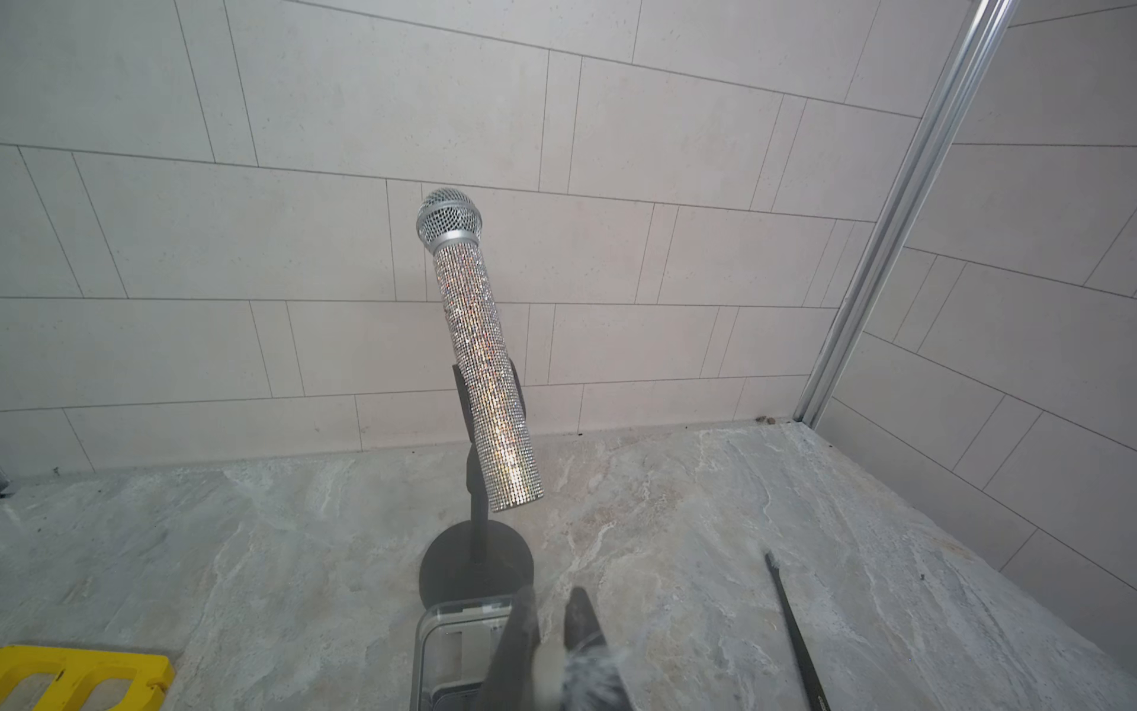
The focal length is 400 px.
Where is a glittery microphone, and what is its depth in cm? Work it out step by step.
Location: (447, 223)
Edges: (440, 189), (523, 504)
Apparent size = √((523 - 440)² + (504 - 189)²) = 326 px
Actual size ≈ 21.6 cm
Depth = focal length · actual size / apparent size = 400 · 21.6 / 326 = 26.5 cm
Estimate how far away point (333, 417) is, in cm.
52.5
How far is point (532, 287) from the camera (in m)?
0.517
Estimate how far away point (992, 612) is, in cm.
41.9
